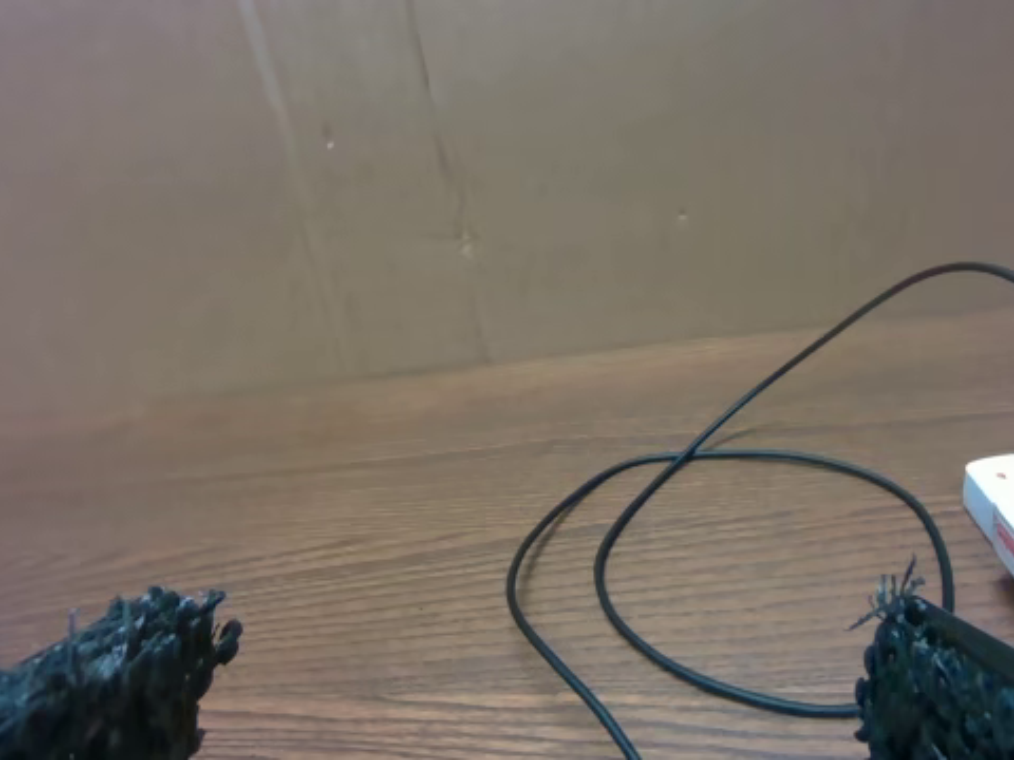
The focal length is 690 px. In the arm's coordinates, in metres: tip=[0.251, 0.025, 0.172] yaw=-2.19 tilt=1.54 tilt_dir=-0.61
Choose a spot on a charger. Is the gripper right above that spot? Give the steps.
Charger: at (723, 547)
Spot straight below the gripper: below the image
Offset right in the image ≈ 0.061 m
Offset up in the image ≈ 0.228 m
Image right, in the arm's axes = (cos(yaw), sin(yaw)) = (cos(-2.19), sin(-2.19)) = (-0.580, -0.814)
Image up, in the arm's axes = (-sin(yaw), cos(yaw)) = (0.814, -0.580)
Move = offset right × image right + offset up × image up = 0.061 × (-0.580, -0.814) + 0.228 × (0.814, -0.580) = (0.150, -0.182) m
Target = tip + move = (0.251, 0.025) + (0.150, -0.182) = (0.401, -0.157) m
Length of the move = √(0.150² + (-0.182)²) = 0.236 m
Lined up (within 0.02 m)? 0.236 ≥ 0.02, so no
